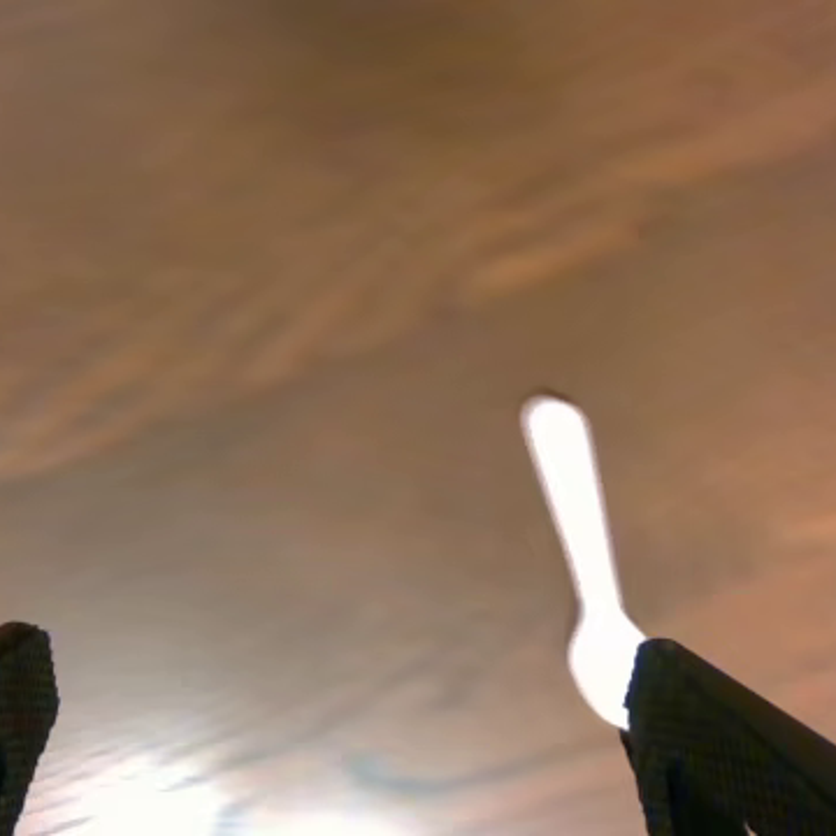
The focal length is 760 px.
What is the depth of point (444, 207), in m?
0.369
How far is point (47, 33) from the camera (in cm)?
35.7
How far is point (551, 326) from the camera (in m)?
0.372
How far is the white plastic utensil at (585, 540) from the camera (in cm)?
37.3
